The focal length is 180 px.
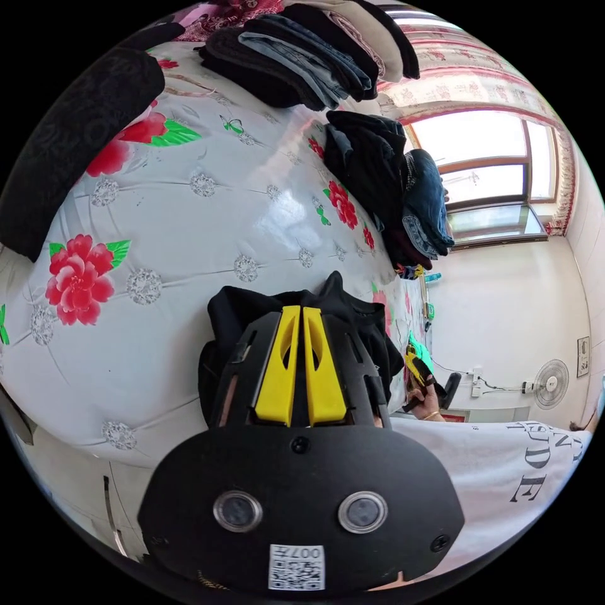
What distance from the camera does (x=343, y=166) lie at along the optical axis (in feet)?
1.457

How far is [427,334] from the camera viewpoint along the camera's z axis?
198.4 cm

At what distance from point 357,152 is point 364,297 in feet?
1.537

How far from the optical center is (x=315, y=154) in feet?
1.352

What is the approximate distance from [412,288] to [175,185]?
1.571 metres

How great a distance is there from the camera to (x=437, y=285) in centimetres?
219.3

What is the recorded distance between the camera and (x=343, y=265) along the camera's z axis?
1.441 feet

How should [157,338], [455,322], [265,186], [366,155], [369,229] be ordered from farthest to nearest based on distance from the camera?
1. [455,322]
2. [369,229]
3. [366,155]
4. [265,186]
5. [157,338]

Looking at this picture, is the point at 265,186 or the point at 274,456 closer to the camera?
the point at 274,456

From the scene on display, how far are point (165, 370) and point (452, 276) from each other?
3.041 m

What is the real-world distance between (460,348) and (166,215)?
2.801 meters

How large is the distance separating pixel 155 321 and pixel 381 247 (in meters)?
0.825

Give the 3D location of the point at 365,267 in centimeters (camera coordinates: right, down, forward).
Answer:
(19.8, -13.3, 54.9)

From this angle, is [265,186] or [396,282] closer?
[265,186]

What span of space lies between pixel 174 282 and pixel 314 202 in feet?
1.148

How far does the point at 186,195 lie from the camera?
170 mm

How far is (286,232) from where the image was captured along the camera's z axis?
0.301 metres

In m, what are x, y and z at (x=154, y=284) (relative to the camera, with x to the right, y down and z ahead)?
(-0.159, -0.025, 0.147)

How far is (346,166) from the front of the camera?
0.443 metres

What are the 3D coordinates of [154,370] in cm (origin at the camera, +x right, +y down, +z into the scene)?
(-15.4, 6.3, 13.5)

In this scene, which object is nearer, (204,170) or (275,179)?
(204,170)

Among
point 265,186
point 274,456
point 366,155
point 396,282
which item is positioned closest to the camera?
point 274,456

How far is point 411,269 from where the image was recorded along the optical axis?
825 mm
